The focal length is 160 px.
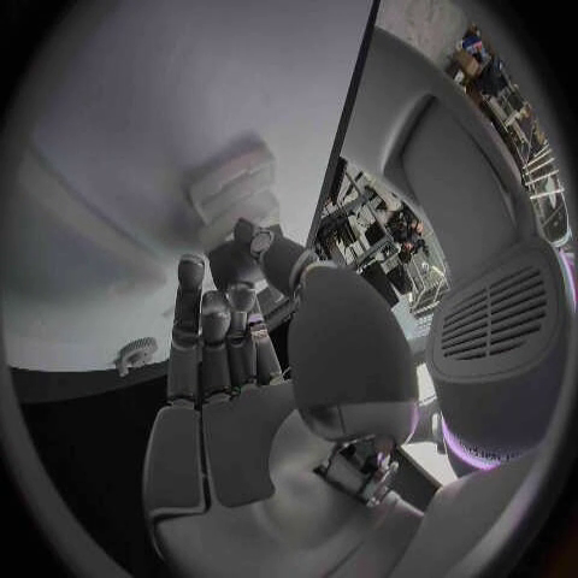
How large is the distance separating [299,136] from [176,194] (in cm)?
8.9

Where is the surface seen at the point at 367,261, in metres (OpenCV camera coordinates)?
(0.703, -0.180, 1.265)

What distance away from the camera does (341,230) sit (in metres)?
1.23

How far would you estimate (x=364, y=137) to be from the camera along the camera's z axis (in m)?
0.19

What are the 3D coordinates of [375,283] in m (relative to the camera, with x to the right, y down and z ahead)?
(0.693, -0.030, 1.136)

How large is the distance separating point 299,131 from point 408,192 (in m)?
0.25

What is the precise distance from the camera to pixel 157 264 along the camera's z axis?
0.11m

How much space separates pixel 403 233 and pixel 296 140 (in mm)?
2987

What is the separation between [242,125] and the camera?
2.82 inches

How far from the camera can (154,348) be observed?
19.4 centimetres

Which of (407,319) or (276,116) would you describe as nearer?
(276,116)

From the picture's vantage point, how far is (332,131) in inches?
4.24

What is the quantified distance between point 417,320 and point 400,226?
64.09 inches

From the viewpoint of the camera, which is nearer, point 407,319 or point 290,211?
point 290,211

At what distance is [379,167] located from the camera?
21.5 cm

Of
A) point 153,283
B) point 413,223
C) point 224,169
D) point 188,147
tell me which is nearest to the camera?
point 188,147

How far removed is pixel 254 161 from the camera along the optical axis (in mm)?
97

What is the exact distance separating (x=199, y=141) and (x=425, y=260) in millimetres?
3640

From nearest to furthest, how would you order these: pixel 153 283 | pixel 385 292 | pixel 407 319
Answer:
pixel 153 283
pixel 385 292
pixel 407 319

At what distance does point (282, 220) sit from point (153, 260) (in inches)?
5.25

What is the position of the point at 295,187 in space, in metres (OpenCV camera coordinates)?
(0.010, -0.078, 0.144)

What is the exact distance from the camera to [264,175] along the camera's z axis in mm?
111

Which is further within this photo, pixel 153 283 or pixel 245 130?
pixel 153 283
